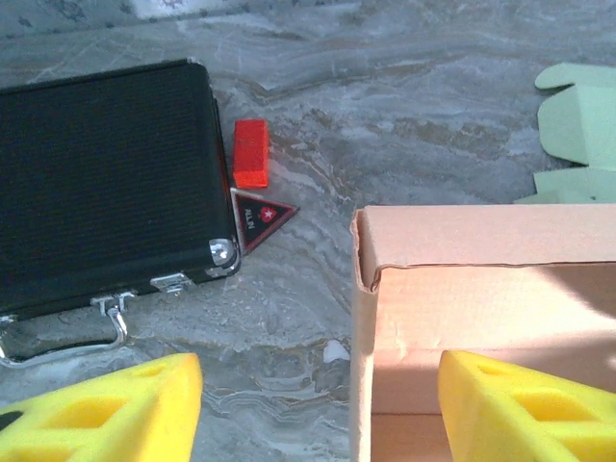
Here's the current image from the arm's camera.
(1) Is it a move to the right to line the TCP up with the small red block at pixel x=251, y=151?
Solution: no
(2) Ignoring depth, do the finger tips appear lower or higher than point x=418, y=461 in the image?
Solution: higher
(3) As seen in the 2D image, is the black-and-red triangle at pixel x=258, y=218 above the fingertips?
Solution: yes
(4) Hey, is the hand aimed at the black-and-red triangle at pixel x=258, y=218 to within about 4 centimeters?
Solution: no
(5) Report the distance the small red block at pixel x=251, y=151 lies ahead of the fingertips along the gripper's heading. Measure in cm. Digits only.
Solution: 27.9
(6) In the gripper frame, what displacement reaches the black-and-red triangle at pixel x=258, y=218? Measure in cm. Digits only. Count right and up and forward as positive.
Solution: -5.4, -6.8, 25.1
